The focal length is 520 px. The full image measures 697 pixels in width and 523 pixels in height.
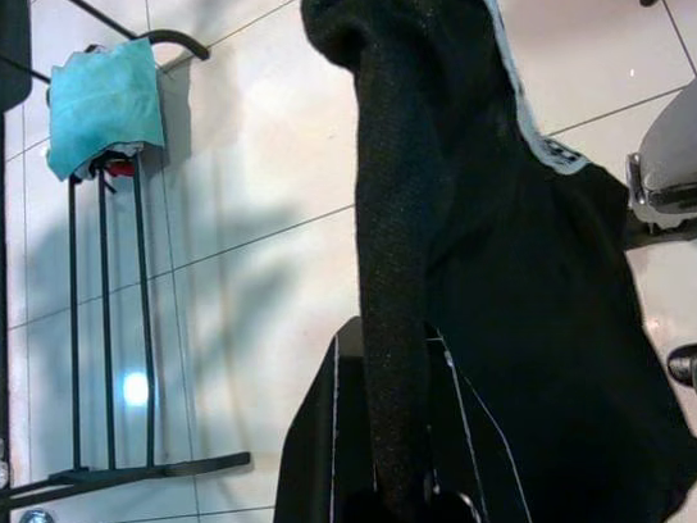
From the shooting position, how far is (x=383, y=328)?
0.223ft

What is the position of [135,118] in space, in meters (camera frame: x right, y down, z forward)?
(-0.469, -0.314, 1.124)

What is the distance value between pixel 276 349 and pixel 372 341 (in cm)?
99.2

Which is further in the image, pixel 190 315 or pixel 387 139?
pixel 190 315

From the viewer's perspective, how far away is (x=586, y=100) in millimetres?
887

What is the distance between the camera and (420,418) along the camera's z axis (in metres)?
0.07

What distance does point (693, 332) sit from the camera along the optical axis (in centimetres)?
76.7

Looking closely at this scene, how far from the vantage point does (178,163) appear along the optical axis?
123.2 cm

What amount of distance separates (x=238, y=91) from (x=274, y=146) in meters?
0.18

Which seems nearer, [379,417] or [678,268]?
[379,417]

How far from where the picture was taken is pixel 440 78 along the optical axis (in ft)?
0.31

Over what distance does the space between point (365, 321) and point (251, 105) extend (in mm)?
1175

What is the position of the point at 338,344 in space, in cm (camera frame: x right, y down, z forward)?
(-0.2, 1.4, 8.5)

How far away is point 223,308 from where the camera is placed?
1.10 metres

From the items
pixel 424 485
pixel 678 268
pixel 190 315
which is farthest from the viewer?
pixel 190 315

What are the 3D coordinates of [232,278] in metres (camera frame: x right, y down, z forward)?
(-0.249, 0.037, 1.107)

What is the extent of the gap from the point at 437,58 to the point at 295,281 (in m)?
0.96

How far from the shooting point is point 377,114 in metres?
0.08

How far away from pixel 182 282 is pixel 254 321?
21.9cm

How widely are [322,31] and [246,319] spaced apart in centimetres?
101.9

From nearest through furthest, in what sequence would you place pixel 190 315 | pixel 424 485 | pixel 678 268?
1. pixel 424 485
2. pixel 678 268
3. pixel 190 315

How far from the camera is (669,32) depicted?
0.86m

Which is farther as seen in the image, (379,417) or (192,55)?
(192,55)
